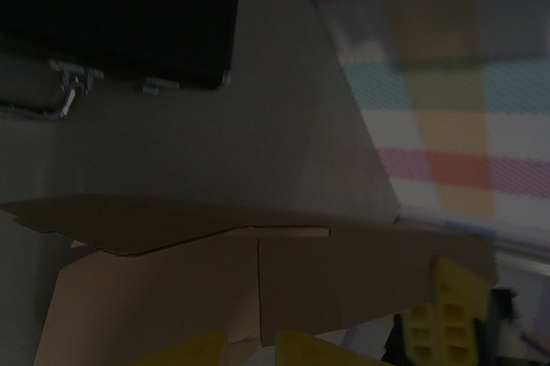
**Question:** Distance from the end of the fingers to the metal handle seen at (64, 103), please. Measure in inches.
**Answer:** 8.9

